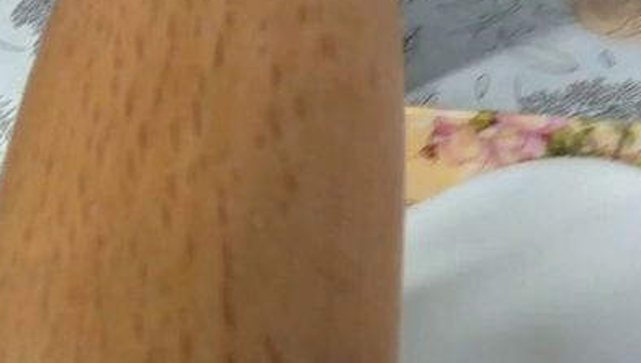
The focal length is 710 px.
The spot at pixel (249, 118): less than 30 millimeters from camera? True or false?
False.
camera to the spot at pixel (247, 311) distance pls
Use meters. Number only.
0.048
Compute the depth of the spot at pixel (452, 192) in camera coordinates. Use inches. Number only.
8.5
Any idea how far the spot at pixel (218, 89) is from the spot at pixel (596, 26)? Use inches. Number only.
8.7
